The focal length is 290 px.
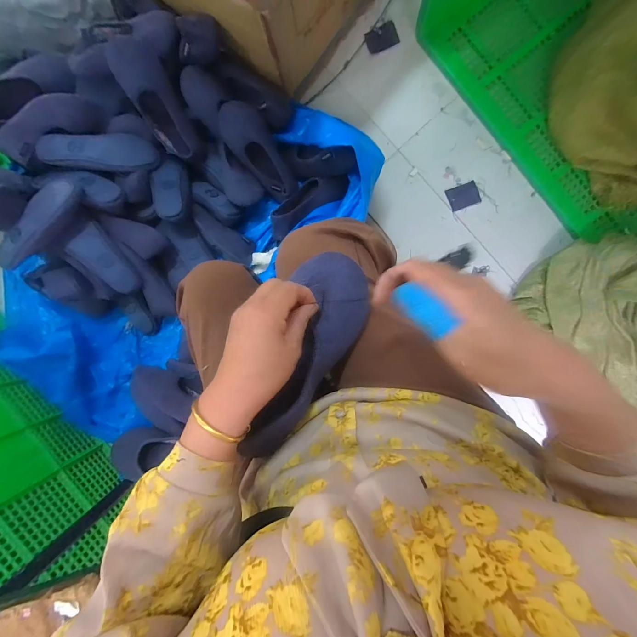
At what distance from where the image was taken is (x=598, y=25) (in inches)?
25.08

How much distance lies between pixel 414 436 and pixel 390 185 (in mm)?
720

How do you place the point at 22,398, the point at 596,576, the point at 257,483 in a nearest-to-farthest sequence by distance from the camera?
the point at 596,576
the point at 257,483
the point at 22,398

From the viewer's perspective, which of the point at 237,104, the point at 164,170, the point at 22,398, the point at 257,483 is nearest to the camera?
the point at 257,483

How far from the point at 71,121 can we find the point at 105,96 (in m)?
0.101

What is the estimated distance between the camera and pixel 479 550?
16.9 centimetres

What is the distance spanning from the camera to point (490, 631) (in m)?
0.146

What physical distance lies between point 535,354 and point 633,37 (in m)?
0.836

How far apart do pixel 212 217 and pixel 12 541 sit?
84.8cm

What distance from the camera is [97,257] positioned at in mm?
724

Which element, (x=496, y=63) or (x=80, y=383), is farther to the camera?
(x=80, y=383)

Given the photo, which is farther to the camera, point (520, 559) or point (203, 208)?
point (203, 208)

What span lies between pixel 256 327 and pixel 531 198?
879 mm

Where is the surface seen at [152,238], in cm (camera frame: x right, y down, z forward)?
(-42.8, -20.7, 75.5)

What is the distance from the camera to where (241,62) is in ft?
2.276

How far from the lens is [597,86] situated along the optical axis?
0.636 metres

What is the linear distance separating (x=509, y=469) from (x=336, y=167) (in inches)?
27.58

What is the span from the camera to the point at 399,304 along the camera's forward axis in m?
0.205

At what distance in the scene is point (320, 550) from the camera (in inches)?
7.25

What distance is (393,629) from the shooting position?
15.7 centimetres

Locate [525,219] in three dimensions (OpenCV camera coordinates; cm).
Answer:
(54.5, -26.1, 77.3)

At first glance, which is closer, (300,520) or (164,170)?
(300,520)

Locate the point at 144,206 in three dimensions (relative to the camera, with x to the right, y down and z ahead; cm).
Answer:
(-43.3, -27.8, 72.6)
